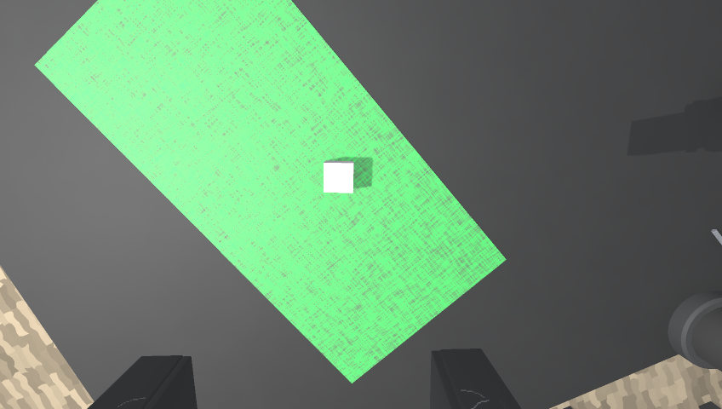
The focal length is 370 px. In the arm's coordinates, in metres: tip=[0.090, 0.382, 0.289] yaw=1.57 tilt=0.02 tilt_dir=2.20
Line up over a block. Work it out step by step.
Block: pixel (338, 176)
Going straight down, the gripper lands at: (340, 191)
Error right in the picture ≈ -0.002 m
Error up in the picture ≈ 0.015 m
Picture right, in the arm's axes = (cos(yaw), sin(yaw)) = (cos(1.57), sin(1.57)) = (0.001, 1.000)
Picture up, in the arm's axes = (-sin(yaw), cos(yaw)) = (-1.000, 0.001)
Move = error right × picture right + error up × picture up = -0.002 × (0.001, 1.000) + 0.015 × (-1.000, 0.001) = (-0.015, -0.002) m
Goal = tip + move = (0.090, 0.382) + (-0.015, -0.002) = (0.075, 0.380) m
Length of the move = √((-0.015)² + (-0.002)²) = 0.015 m
Lined up already (within 0.02 m)? 0.015 < 0.02, so yes
